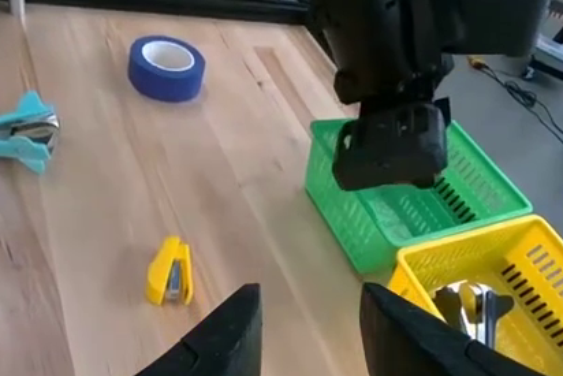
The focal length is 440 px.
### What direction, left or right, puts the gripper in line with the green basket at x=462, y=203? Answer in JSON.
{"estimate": "right"}

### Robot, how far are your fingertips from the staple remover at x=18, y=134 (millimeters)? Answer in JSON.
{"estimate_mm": 256}

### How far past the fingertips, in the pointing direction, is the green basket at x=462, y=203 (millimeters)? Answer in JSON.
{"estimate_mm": 268}

